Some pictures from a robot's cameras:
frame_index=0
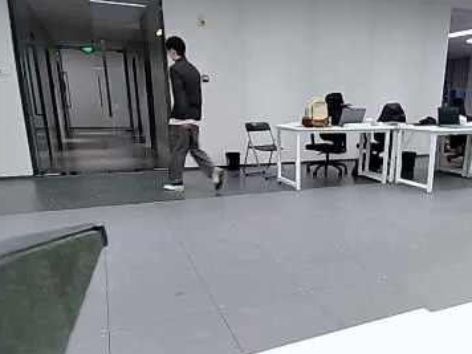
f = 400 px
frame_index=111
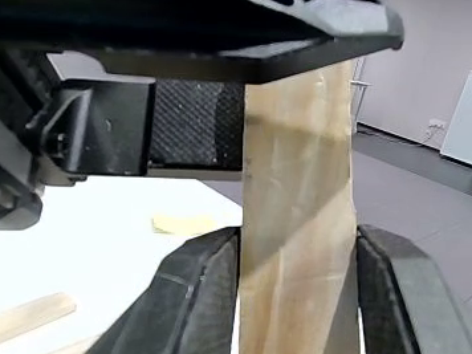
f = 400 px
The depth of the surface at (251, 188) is 3.8 in.
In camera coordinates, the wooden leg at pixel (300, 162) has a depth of 3.8 in.
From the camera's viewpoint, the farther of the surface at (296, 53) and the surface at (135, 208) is the surface at (135, 208).
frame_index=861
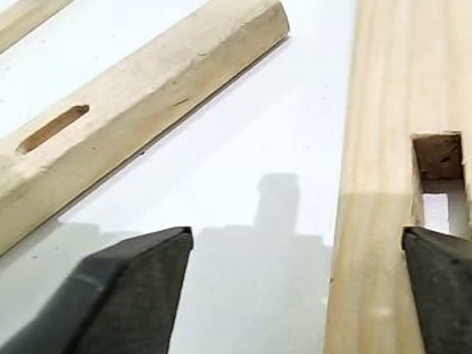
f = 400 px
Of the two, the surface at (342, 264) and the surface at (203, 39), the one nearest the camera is the surface at (342, 264).
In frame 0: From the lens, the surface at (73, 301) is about 3.7 in away.
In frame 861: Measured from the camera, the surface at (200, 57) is 7.5 in away.
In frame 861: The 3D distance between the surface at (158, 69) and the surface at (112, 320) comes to 5.7 in.
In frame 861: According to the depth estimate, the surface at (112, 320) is 2.6 in from the camera.
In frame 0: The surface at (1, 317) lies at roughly 2.9 in from the camera.
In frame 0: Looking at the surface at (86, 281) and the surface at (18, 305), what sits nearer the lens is the surface at (18, 305).
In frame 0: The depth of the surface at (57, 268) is 3.5 in.
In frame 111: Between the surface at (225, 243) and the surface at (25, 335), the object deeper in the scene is the surface at (25, 335).
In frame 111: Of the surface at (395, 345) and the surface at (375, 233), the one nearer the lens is the surface at (395, 345).
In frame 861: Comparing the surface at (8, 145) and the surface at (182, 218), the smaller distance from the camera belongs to the surface at (182, 218).
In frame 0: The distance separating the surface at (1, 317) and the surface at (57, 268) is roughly 0.6 in.
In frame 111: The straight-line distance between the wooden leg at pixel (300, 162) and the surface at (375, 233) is 1.0 in.
